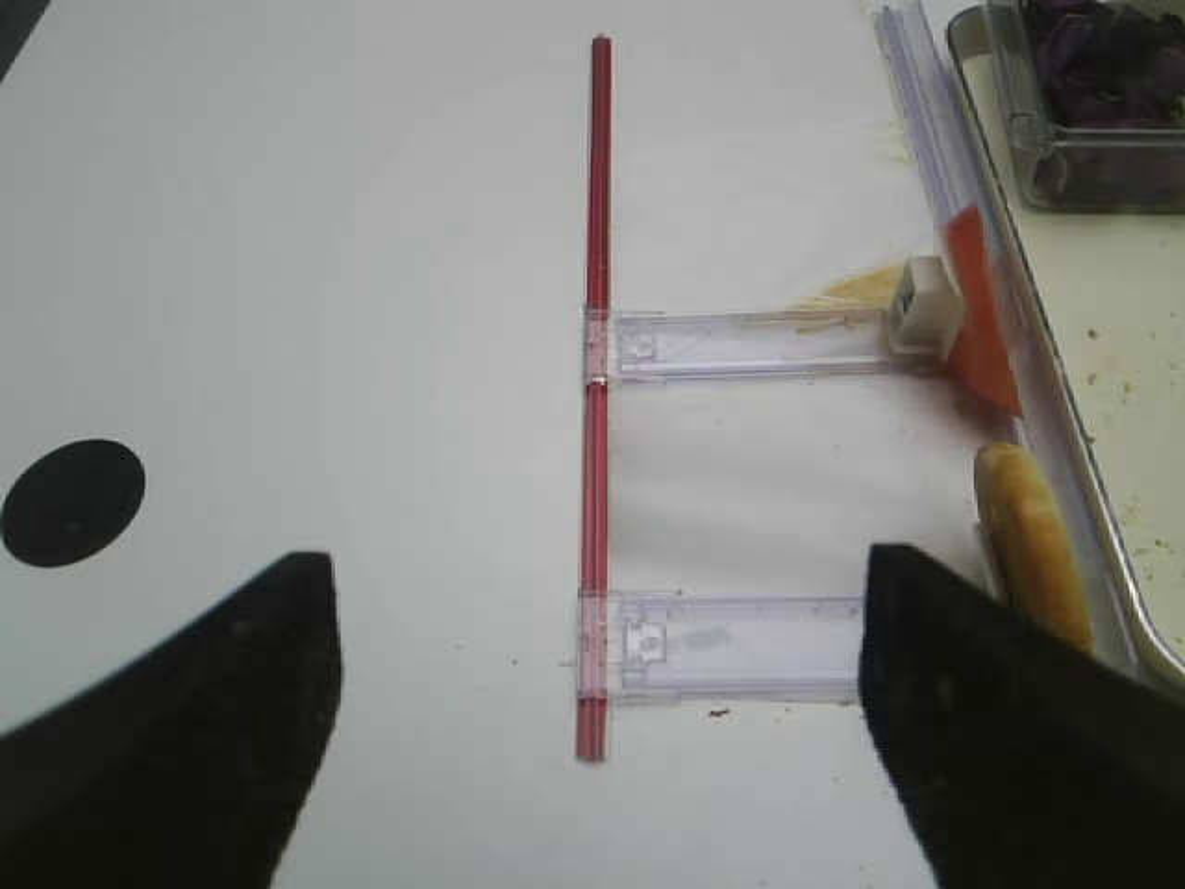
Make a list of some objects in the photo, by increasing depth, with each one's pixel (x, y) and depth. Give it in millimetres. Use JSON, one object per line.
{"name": "yellow bread roll", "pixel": [1021, 517], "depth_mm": 258}
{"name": "red rod", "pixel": [591, 710], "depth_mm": 324}
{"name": "clear plastic strip", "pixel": [632, 645], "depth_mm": 336}
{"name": "orange plastic piece", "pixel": [978, 358], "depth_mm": 352}
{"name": "metal tray", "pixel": [1054, 426], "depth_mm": 365}
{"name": "black round disc", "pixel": [78, 497], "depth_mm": 390}
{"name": "clear plastic strip", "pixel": [623, 349], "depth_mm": 411}
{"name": "clear plastic container", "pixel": [1058, 167], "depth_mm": 412}
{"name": "clear plastic strip", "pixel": [941, 143], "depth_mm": 465}

